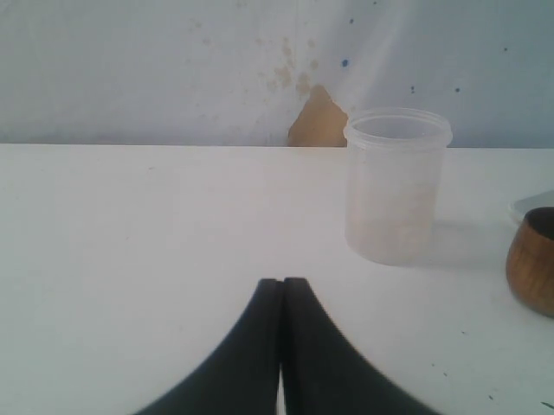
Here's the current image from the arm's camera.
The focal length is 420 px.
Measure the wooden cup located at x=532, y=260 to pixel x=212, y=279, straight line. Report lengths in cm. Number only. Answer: 29.0
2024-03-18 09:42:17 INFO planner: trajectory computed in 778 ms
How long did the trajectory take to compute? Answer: 778 ms
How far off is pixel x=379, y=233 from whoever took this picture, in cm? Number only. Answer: 43.1
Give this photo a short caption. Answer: Gripper above a white table
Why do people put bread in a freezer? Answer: Freezing keeps bread from going stale or mouldy for much longer.
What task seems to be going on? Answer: The gripper may be about to handle items on the table, but it's not clear which.
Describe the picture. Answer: A dark pointed gripper reaches over a white table holding a translucent plastic container and a brown wooden cup, with a stained pale wall behind.
